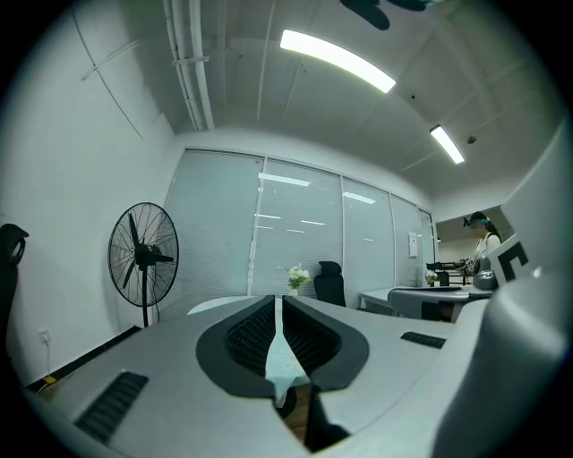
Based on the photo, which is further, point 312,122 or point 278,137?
point 312,122

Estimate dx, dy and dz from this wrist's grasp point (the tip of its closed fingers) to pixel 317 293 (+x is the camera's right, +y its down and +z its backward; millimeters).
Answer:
(299, 570, -1109)

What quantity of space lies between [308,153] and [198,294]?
2241mm

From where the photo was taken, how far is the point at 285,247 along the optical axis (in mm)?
1466

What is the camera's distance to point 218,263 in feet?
4.191

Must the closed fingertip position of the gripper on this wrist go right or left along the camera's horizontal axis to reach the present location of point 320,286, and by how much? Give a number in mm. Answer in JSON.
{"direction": "right", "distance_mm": 345}

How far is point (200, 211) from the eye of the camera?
4.323ft

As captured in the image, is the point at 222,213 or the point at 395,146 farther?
the point at 395,146

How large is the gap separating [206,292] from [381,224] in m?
2.572

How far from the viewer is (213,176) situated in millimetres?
1418

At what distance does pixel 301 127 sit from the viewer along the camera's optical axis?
6.101 ft

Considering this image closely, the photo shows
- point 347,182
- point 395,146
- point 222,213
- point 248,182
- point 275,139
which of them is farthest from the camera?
point 395,146

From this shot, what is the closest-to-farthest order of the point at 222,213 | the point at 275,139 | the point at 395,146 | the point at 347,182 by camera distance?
the point at 222,213
the point at 275,139
the point at 347,182
the point at 395,146

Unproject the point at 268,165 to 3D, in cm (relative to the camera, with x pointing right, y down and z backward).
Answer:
(-22.1, -81.9, -160.5)

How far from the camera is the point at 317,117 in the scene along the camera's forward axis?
198.7 cm

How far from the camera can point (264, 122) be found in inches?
67.46

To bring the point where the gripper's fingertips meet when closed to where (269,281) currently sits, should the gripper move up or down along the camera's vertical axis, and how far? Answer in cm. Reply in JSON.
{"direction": "down", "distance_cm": 49.0}

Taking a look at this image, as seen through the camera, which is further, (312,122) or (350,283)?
(312,122)

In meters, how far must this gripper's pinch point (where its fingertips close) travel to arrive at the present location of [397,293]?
0.132

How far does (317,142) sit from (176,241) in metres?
2.195

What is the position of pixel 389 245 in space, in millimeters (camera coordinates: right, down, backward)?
(1677, 259, -1877)

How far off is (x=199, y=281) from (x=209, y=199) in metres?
0.886

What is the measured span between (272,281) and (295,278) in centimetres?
59.7

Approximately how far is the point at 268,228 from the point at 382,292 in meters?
1.740

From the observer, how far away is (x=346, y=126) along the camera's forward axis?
2.101 meters

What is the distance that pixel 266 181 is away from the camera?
1558 mm

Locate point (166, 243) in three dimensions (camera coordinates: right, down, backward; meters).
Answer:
(-1.025, 0.122, -0.946)
